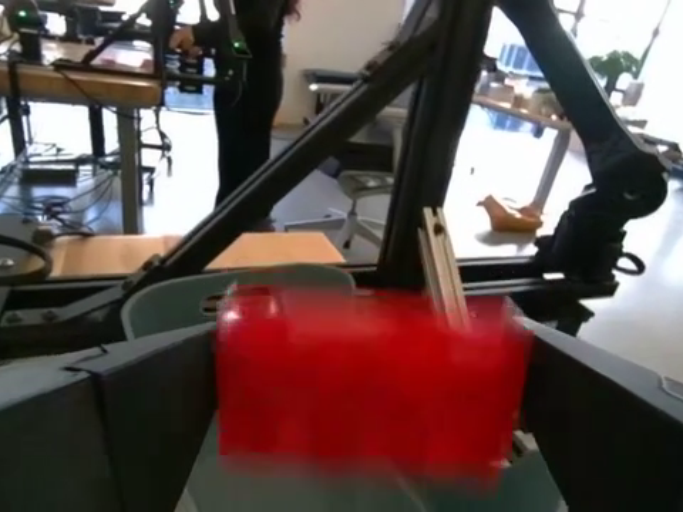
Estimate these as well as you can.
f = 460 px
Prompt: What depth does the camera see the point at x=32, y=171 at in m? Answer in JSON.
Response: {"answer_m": 2.18}

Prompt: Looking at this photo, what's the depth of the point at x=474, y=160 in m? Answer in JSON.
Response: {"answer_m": 3.97}

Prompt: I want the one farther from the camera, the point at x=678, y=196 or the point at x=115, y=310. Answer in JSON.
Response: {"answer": "point at x=678, y=196"}

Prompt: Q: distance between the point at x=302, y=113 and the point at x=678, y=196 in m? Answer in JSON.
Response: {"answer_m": 3.64}

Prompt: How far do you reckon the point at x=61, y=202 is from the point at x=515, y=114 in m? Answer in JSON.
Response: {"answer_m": 2.78}

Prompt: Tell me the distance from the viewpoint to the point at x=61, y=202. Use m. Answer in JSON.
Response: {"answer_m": 2.00}

